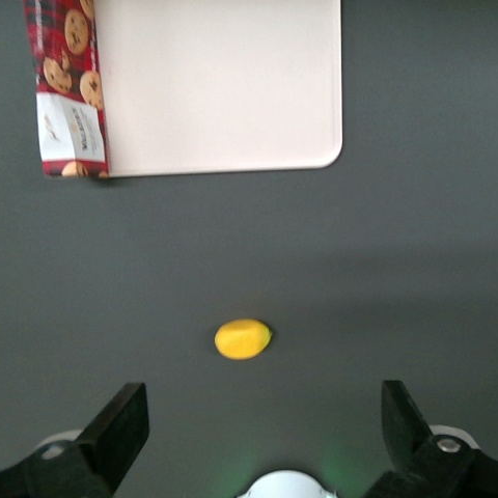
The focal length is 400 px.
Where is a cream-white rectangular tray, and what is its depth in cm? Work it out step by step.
Position in the image: (218, 85)
Opposite edges: (103, 88), (340, 84)
Span in pixels = √((340 - 103)² + (88 - 84)²) = 237 px
Physical span ≈ 32.2 cm
Distance = focal length · physical span / span in pixels = 400 · 32.2 / 237 = 54.3 cm
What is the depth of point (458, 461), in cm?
9.7
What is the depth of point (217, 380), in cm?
65.5
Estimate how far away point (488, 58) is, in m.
0.537
